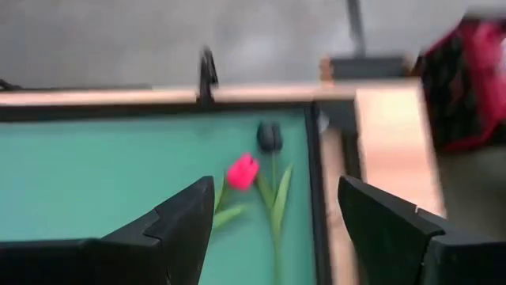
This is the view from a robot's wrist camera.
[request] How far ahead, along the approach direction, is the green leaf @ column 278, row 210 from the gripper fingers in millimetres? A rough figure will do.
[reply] About 199 millimeters, forward only.
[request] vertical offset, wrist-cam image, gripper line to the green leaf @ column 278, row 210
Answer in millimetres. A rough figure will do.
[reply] Estimate: 153 millimeters down.
